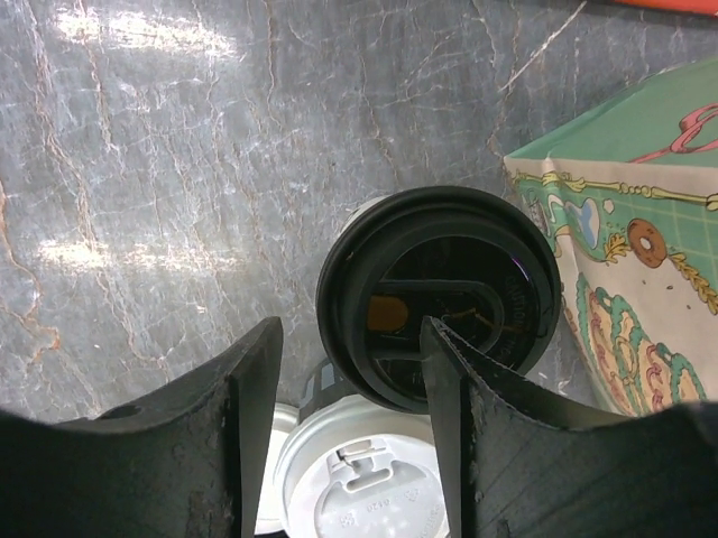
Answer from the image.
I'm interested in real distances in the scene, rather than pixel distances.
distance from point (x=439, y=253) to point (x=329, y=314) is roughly 4.3 centimetres
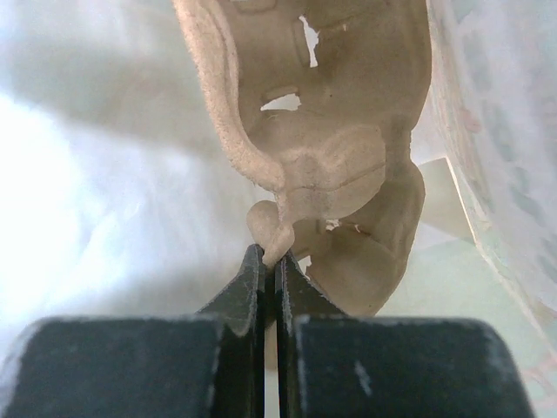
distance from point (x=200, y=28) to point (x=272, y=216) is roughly 7.1 centimetres
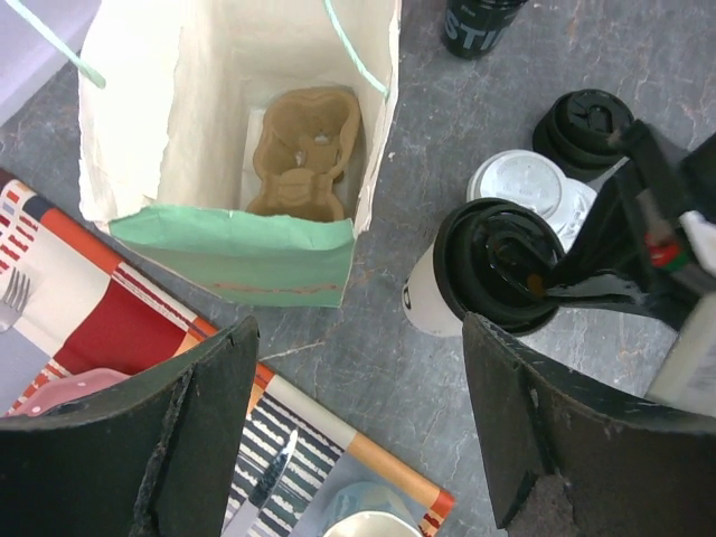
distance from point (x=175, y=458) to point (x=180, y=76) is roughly 23.6 centimetres
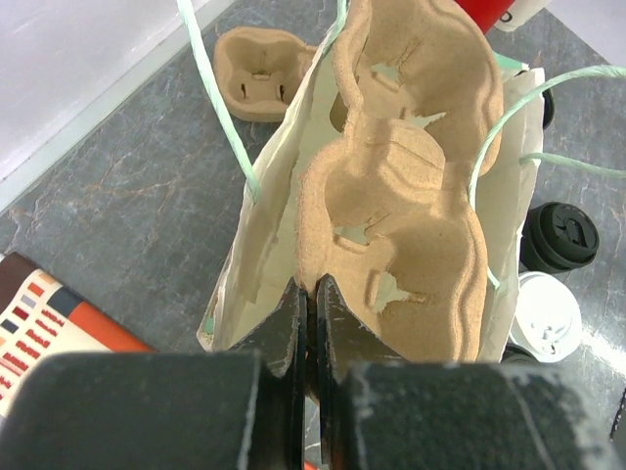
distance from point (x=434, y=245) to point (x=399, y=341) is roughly 5.0 centimetres
